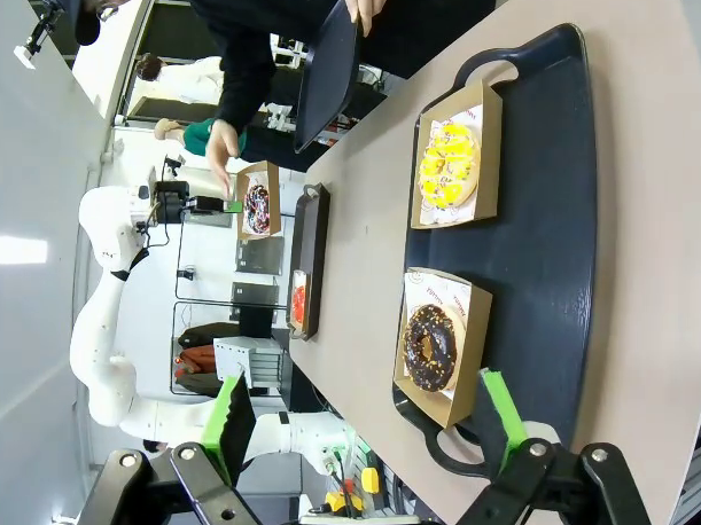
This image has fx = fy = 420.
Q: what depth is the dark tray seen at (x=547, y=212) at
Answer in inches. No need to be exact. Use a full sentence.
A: The range from the camera to the dark tray seen at (x=547, y=212) is 13 inches.
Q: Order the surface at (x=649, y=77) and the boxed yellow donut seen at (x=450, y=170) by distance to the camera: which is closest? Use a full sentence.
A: Depth-wise, of the surface at (x=649, y=77) and the boxed yellow donut seen at (x=450, y=170), the nearer is the surface at (x=649, y=77).
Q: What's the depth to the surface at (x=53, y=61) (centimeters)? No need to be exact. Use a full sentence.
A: The camera sees the surface at (x=53, y=61) at a depth of 228 centimeters.
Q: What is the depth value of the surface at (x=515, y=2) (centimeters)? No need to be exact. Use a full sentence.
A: Looking through the camera, the surface at (x=515, y=2) is about 37 centimeters away.
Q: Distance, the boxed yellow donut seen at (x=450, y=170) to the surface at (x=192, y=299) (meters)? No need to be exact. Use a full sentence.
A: Taking depth into account, the boxed yellow donut seen at (x=450, y=170) and the surface at (x=192, y=299) are 4.14 meters apart.
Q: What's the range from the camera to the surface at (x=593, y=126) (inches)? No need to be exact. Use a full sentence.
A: Looking through the camera, the surface at (x=593, y=126) is about 11 inches away.
